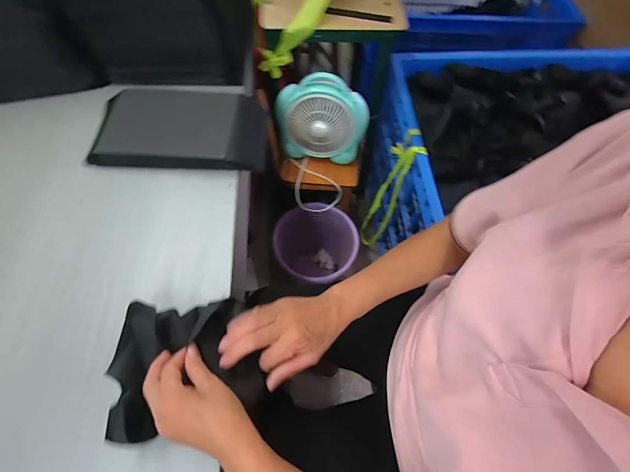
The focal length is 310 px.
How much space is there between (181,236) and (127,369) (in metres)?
0.228

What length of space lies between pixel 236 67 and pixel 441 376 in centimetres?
63.3

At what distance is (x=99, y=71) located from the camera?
571mm

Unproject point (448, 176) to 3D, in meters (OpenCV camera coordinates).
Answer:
(0.341, -0.152, 0.785)

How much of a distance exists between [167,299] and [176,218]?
0.142 metres

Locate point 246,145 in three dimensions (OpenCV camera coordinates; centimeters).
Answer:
(-12.3, -16.2, 55.3)

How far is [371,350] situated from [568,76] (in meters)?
1.004

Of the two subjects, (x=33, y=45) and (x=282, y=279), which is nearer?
(x=33, y=45)

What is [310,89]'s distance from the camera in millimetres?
754

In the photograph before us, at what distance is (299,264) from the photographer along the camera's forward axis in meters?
1.220

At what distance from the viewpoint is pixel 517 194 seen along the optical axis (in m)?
0.301

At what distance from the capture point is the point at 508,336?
0.767 ft

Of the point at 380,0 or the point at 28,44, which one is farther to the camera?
the point at 380,0

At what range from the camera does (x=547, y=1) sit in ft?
4.441

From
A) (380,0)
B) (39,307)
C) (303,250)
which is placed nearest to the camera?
(39,307)

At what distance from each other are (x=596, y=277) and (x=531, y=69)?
1025 millimetres

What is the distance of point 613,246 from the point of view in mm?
165

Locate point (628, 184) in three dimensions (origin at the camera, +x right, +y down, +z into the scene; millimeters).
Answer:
(195, -32, 192)

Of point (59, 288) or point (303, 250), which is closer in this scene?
point (59, 288)

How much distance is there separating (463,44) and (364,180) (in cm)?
66.7

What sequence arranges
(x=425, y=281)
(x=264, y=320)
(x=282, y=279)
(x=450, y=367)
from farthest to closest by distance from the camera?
(x=282, y=279) > (x=425, y=281) > (x=264, y=320) > (x=450, y=367)

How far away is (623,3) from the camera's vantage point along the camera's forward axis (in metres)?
1.110

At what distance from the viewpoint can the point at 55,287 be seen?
1.722 ft
